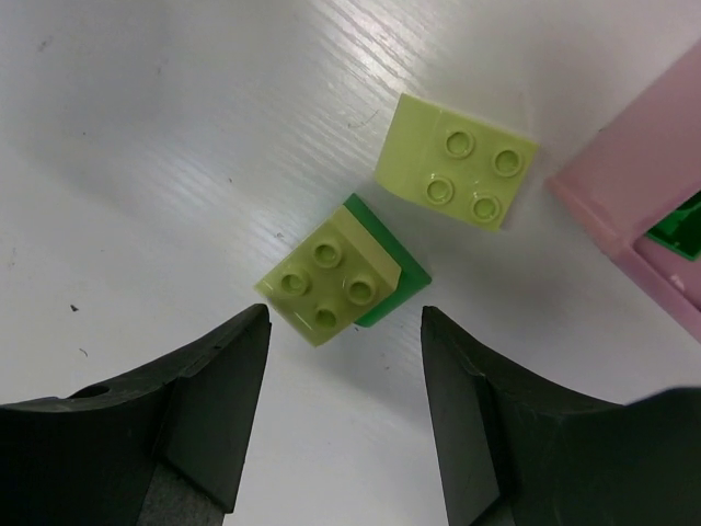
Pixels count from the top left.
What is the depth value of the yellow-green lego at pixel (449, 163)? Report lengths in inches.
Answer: 5.4
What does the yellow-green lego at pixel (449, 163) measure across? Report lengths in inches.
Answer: 1.2
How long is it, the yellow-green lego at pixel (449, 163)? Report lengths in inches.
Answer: 1.9
